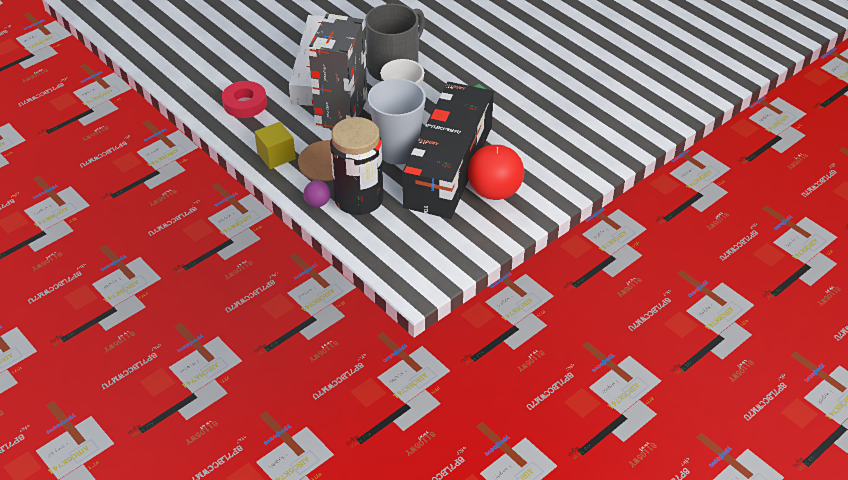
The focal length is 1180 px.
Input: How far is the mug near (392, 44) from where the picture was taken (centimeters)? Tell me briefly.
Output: It's about 189 cm away.
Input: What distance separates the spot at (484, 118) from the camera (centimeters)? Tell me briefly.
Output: I'd estimate 180 cm.
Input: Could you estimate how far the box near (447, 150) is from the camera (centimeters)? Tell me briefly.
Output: Roughly 172 cm from the viewpoint.
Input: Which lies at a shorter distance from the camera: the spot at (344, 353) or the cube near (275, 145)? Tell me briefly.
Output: The cube near (275, 145) sits closer.
